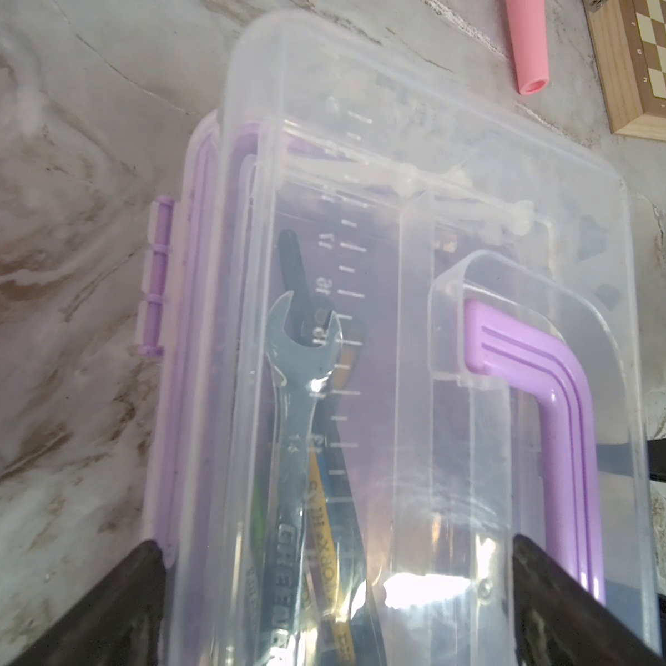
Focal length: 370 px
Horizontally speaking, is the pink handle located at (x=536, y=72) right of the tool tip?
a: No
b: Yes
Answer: b
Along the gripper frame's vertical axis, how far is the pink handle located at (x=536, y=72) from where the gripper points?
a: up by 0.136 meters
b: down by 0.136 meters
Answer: a
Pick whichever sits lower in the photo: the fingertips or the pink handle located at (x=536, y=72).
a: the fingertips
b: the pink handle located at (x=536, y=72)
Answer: a
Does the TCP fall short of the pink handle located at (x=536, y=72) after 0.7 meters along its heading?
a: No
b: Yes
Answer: a
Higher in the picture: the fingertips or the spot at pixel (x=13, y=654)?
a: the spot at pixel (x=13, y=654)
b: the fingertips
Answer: b
